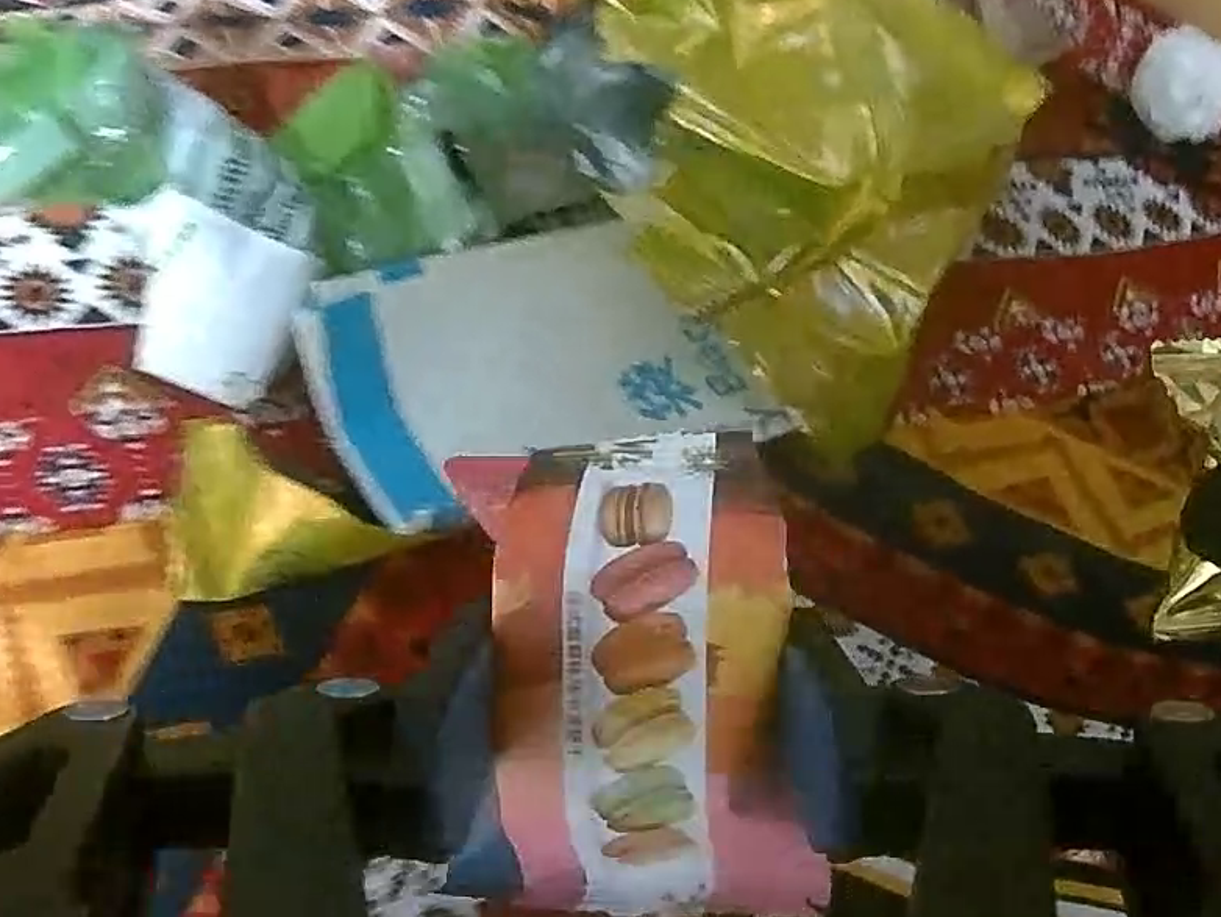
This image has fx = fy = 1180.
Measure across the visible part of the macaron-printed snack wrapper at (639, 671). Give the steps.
Actual span ≈ 5.6 cm
Edge pixels: (611, 445), (670, 906)
Span in the image = √((670 − 611)² + (906 − 445)²) = 465 px
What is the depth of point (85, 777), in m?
0.080
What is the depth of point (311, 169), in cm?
22.2
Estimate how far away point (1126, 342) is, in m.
0.318
